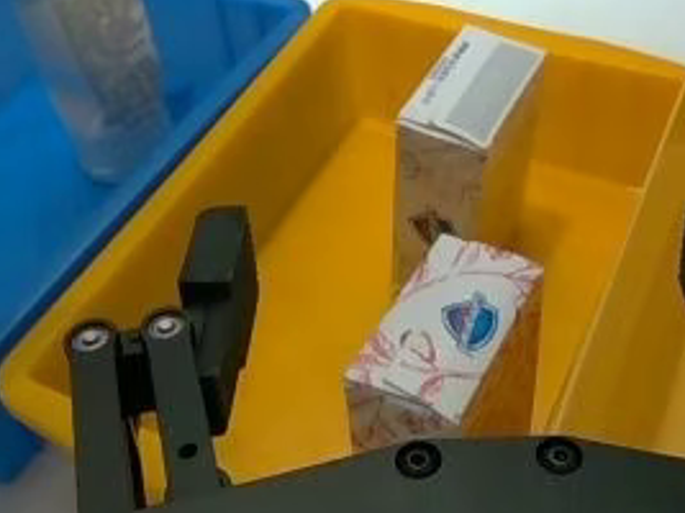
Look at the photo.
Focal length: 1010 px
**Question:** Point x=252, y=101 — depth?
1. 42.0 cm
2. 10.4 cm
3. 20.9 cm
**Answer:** 1.

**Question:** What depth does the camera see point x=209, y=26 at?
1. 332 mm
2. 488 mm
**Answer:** 2.

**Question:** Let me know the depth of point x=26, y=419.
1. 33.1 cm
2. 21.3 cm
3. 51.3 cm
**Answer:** 1.

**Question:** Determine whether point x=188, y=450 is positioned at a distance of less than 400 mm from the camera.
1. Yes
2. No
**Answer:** 1.

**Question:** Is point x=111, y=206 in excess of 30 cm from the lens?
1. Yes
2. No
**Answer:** 1.

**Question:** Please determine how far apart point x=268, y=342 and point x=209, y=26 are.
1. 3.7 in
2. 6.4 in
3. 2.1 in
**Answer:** 2.

